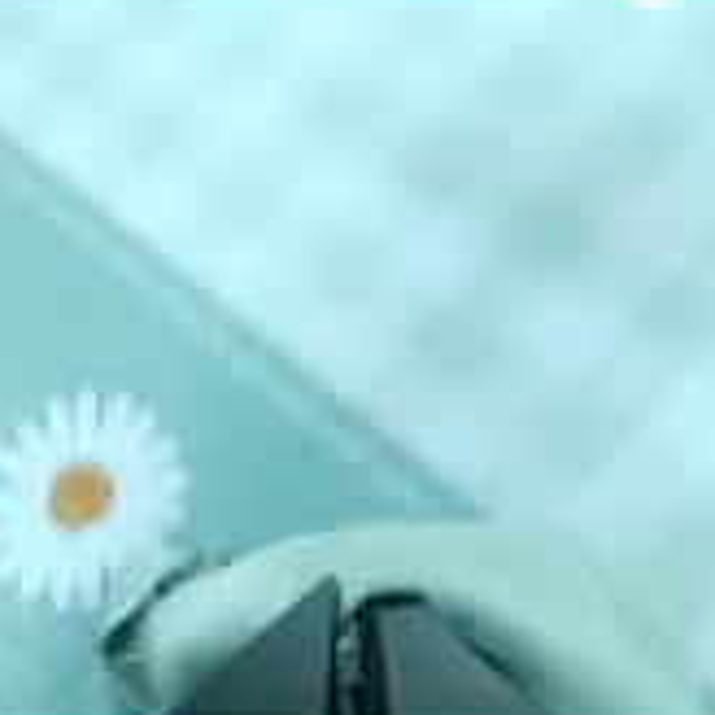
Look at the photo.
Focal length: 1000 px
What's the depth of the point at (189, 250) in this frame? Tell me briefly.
The point at (189, 250) appears at a camera distance of 0.597 meters.
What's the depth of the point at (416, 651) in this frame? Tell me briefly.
The point at (416, 651) appears at a camera distance of 0.153 meters.
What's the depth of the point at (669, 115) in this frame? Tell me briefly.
The point at (669, 115) appears at a camera distance of 0.530 meters.
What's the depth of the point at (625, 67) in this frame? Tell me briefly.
The point at (625, 67) appears at a camera distance of 0.546 meters.
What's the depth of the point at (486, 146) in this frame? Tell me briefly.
The point at (486, 146) appears at a camera distance of 0.558 meters.
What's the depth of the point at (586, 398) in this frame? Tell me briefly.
The point at (586, 398) appears at a camera distance of 0.491 meters.
